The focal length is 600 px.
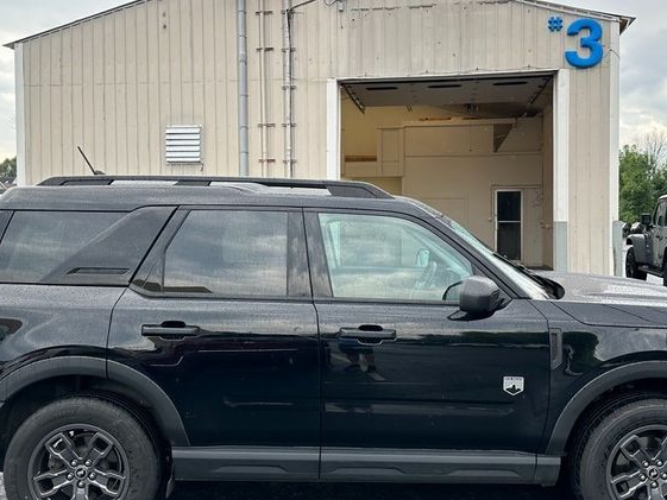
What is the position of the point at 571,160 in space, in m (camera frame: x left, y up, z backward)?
(-4.42, 1.66, -10.96)

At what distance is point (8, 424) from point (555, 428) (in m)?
2.74

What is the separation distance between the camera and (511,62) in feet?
36.0

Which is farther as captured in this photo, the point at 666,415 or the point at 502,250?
the point at 502,250

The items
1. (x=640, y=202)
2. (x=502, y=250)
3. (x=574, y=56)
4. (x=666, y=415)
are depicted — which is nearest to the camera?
(x=666, y=415)

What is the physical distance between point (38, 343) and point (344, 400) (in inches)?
60.2

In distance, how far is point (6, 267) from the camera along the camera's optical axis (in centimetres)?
317

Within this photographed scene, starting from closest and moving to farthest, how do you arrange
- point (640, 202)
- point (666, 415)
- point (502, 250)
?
point (666, 415), point (502, 250), point (640, 202)

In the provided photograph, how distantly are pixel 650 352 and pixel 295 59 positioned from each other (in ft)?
33.0

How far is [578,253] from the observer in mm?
11115

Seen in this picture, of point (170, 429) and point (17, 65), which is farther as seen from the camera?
point (17, 65)

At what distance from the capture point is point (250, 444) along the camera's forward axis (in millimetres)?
3039

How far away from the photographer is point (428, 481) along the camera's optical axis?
9.80 feet

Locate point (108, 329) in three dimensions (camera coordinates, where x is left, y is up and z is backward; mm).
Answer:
(1103, -389, -2986)

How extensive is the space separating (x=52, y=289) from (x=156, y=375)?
2.33 feet

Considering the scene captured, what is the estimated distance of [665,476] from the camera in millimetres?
2955

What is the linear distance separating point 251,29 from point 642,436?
35.2 ft

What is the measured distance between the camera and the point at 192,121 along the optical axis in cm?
1209

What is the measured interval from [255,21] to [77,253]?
971 centimetres

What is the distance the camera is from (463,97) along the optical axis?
14.4 m

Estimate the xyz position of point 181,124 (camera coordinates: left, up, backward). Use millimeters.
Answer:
(3087, 2565, -12121)

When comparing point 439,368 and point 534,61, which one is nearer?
point 439,368

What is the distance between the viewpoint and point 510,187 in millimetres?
18659
